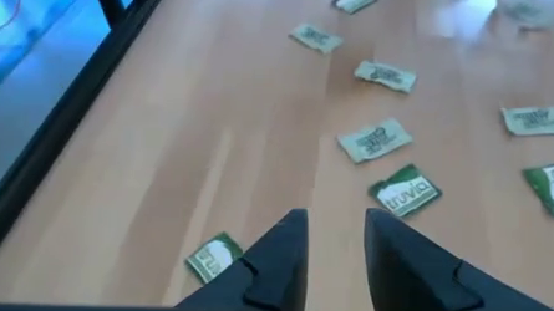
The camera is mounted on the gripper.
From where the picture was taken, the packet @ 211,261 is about 30 cm away.
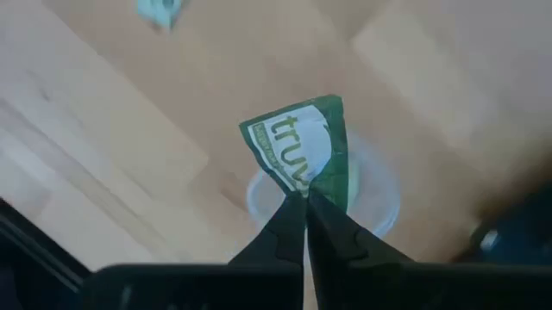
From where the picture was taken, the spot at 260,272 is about 3 cm away.
